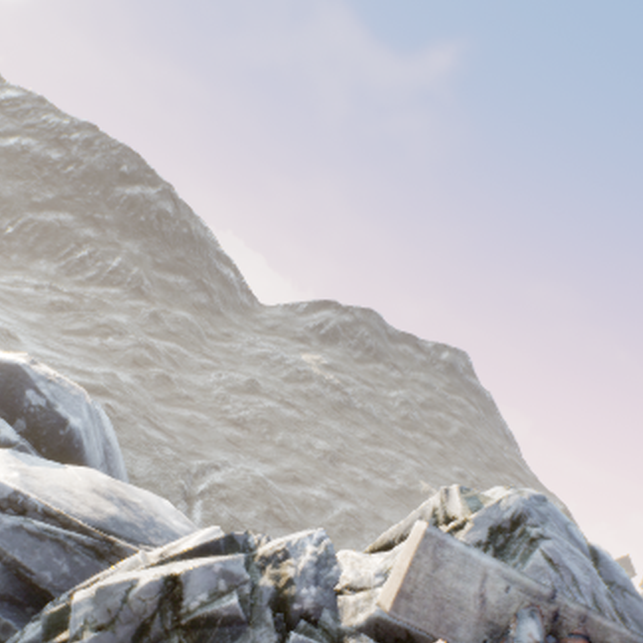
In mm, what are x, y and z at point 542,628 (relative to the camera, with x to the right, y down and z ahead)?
(810, 1134, 2278)

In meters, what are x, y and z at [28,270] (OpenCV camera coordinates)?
(-35.68, -5.86, 75.81)

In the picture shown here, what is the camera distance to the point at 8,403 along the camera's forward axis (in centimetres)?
2188

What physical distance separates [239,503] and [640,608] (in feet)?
113

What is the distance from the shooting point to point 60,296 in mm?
69798

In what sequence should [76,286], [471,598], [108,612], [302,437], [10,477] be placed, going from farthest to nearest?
[76,286], [302,437], [10,477], [108,612], [471,598]

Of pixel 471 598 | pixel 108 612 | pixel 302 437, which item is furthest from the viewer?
pixel 302 437

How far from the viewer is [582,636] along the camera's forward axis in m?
2.30

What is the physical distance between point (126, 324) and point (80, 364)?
17734 millimetres

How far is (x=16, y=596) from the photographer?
11.4 metres

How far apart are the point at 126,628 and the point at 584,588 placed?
23.0 feet

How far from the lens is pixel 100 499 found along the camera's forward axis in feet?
59.9

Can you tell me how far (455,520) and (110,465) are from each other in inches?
769

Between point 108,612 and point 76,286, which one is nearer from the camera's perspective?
point 108,612

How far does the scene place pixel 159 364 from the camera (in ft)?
214

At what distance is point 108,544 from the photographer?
12892 millimetres

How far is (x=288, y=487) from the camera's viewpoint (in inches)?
2047

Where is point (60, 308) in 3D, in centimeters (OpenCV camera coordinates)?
(-2812, -116, 6667)

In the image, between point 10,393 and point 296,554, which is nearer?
point 296,554

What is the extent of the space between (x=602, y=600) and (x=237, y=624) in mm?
5522

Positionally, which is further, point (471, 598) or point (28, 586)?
point (28, 586)

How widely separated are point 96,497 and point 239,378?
55.6m

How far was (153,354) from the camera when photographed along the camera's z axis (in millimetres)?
65939
